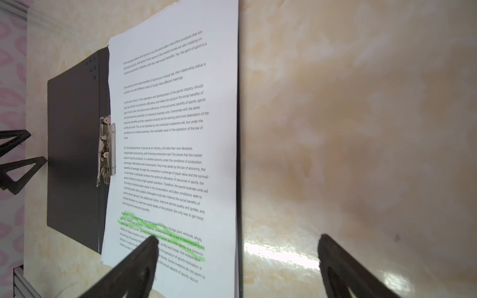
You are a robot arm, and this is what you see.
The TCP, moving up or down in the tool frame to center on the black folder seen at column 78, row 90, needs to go four centimetres up.
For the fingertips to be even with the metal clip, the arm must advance seventeen centimetres.
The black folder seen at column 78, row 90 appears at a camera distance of thirty-one centimetres.
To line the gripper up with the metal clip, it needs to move nineteen centimetres to the left.
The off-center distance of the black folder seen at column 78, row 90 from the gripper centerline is twenty-nine centimetres to the left.
